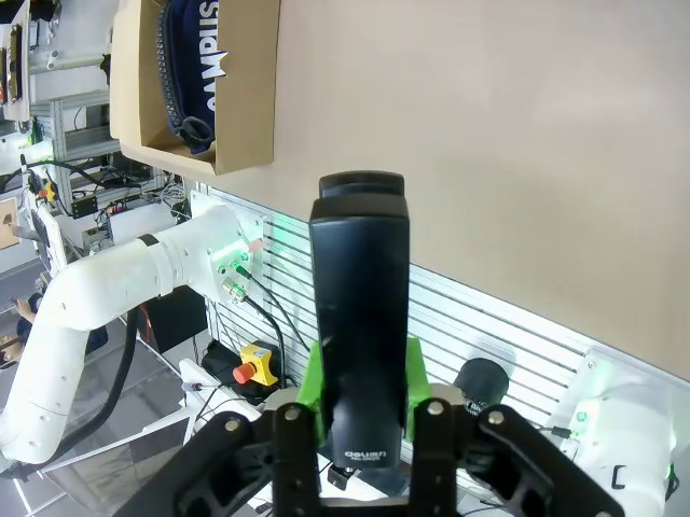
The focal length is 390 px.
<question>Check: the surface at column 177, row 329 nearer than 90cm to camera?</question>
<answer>No.</answer>
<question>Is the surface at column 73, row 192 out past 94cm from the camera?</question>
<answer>Yes.</answer>
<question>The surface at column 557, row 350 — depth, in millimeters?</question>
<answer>452mm.</answer>
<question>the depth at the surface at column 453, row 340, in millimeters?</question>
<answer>557mm.</answer>
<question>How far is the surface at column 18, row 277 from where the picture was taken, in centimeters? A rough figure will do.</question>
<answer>337cm.</answer>
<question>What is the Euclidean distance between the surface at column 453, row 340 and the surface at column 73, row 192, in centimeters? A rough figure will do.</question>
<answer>220cm.</answer>
